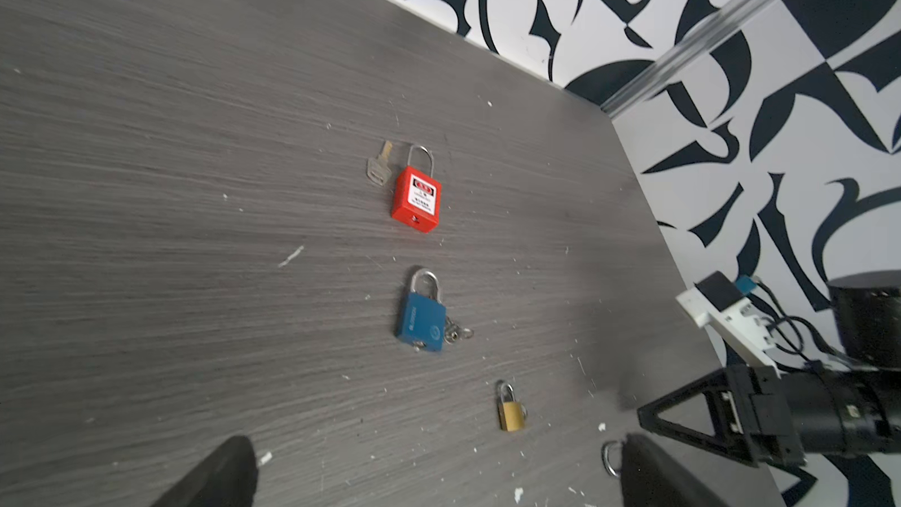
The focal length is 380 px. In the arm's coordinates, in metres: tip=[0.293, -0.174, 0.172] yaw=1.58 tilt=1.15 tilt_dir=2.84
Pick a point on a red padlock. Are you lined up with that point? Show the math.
Red padlock: pixel (417, 200)
Spot straight below the gripper: (262, 492)
Offset right in the image ≈ 0.076 m
Offset up in the image ≈ 0.205 m
Image right, in the arm's axes = (cos(yaw), sin(yaw)) = (cos(1.58), sin(1.58)) = (-0.009, 1.000)
Image up, in the arm's axes = (-sin(yaw), cos(yaw)) = (-1.000, -0.009)
Move = offset right × image right + offset up × image up = 0.076 × (-0.009, 1.000) + 0.205 × (-1.000, -0.009) = (-0.206, 0.074) m
Goal = tip + move = (0.293, -0.174) + (-0.206, 0.074) = (0.087, -0.100) m
Distance to move = √((-0.206)² + 0.074²) = 0.219 m
Lined up (within 0.02 m)? 0.219 ≥ 0.02, so no
